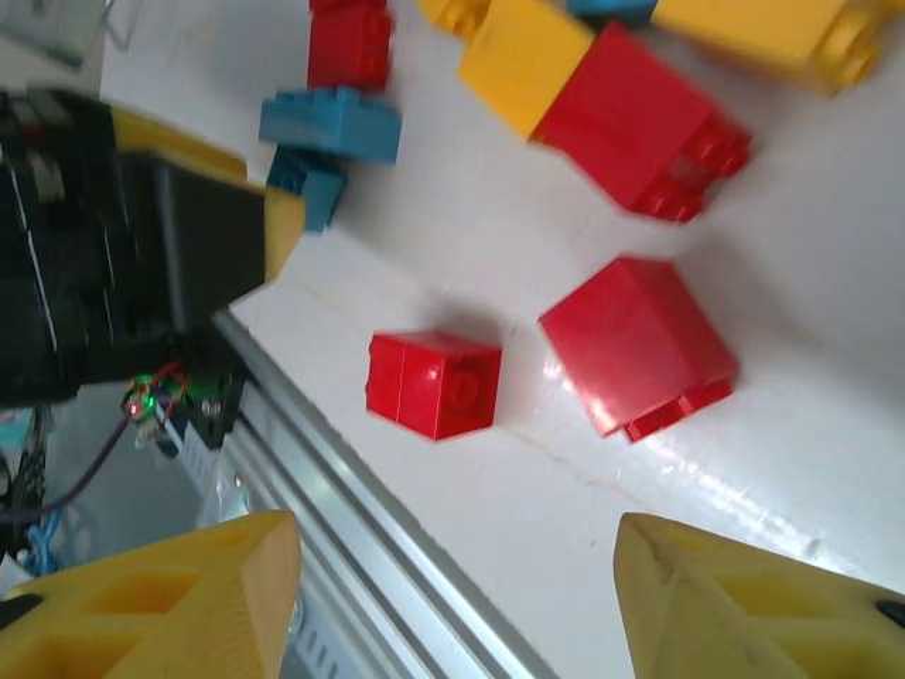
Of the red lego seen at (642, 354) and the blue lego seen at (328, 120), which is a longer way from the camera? The blue lego, I'd say.
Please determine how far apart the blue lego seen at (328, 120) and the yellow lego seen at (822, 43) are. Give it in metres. Roughly 0.168 m.
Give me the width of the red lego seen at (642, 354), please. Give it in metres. That'd be about 0.040 m.
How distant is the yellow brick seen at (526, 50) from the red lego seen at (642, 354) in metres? About 0.092 m apart.
